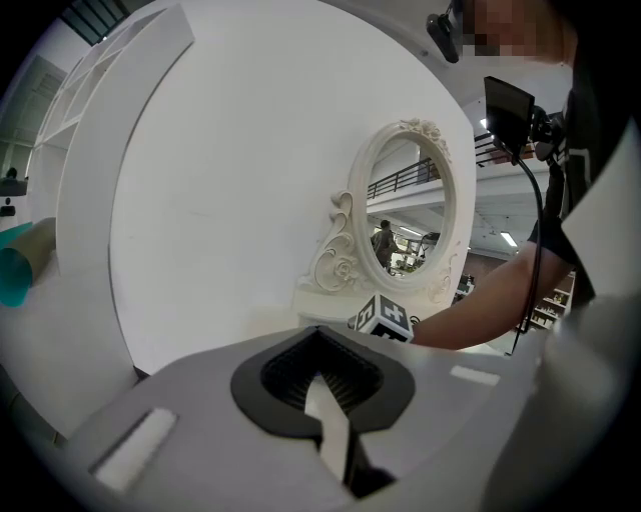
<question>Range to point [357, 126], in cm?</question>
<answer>Maybe 43 centimetres.</answer>
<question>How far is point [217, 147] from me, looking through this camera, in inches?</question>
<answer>Approximately 15 inches.</answer>
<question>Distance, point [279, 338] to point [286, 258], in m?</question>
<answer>The distance is about 0.39 metres.</answer>
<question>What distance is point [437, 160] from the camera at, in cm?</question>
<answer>Point [437, 160] sits about 50 centimetres away.</answer>
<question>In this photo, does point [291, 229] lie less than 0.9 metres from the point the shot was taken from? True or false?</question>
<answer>True.</answer>
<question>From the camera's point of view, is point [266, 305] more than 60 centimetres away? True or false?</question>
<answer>False.</answer>
